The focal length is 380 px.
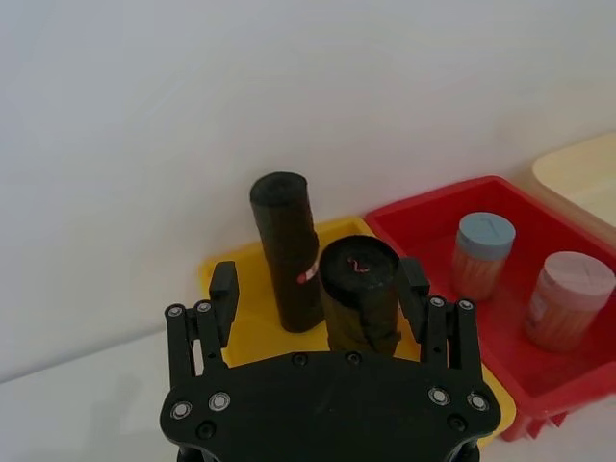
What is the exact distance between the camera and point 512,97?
0.420 m

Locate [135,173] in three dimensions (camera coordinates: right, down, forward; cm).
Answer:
(-13.7, -4.7, 30.1)

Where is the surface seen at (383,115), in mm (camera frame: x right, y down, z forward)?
(73, -111, 361)

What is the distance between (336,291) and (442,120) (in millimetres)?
265

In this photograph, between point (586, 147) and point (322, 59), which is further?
point (586, 147)

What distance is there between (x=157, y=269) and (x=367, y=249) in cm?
22.4

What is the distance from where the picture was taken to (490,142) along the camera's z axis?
443 mm

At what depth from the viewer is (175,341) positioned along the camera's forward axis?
13.7 centimetres

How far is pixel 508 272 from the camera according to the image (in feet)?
1.390

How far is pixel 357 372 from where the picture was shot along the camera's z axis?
0.111 m

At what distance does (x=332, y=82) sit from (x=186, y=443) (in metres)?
0.292

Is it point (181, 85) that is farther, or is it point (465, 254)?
point (465, 254)

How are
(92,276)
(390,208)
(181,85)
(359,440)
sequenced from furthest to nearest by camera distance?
(390,208) → (92,276) → (181,85) → (359,440)

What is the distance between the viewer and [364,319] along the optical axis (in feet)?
0.720

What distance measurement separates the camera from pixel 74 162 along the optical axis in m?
0.279

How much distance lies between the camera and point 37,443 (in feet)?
0.989

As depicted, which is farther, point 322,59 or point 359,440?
point 322,59

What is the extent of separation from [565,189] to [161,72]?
1.660ft

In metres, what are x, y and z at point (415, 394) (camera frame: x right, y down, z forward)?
(0.030, 0.045, 0.105)

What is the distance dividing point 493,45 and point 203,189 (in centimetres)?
31.5

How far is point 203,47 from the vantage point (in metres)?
0.263

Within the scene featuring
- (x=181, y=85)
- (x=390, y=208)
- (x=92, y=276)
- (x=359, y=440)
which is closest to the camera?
(x=359, y=440)

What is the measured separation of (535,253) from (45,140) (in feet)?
1.536
